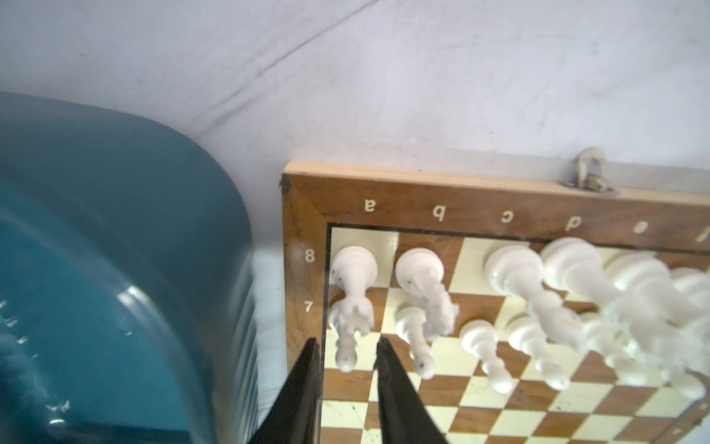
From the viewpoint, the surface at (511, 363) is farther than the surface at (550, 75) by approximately 38 millimetres.
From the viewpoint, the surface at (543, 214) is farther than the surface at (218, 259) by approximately 23 millimetres.
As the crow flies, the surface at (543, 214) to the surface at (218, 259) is 110 millimetres.
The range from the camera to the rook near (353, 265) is 91 millimetres.
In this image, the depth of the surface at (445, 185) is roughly 87 millimetres.
